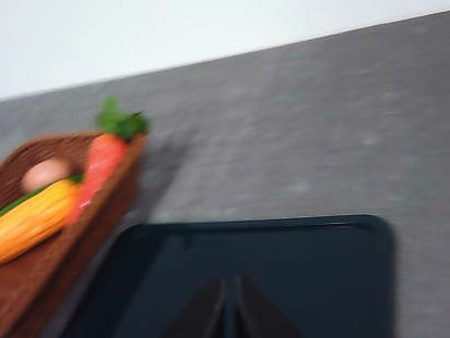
**Ignoring the half of the frame that the corn at (19, 227) is missing from, which half remains to look at, left or right?**
Left

**Counting everything to the gripper's right as seen by the camera, is the corn at (19, 227) one of the things counted?**
No

